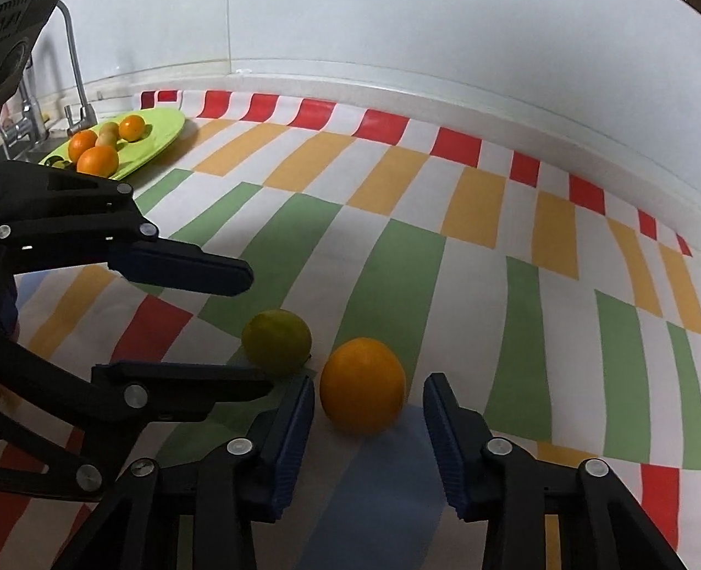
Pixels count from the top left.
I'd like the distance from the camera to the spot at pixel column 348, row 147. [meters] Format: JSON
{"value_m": 0.282}
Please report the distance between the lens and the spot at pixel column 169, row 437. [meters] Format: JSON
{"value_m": 0.116}
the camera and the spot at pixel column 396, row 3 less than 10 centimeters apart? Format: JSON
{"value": false}
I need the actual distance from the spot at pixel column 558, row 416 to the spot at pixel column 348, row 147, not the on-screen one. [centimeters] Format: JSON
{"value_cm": 25.8}
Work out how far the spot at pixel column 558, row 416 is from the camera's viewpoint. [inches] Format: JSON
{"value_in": 5.0}
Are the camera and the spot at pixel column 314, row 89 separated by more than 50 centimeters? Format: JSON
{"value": false}
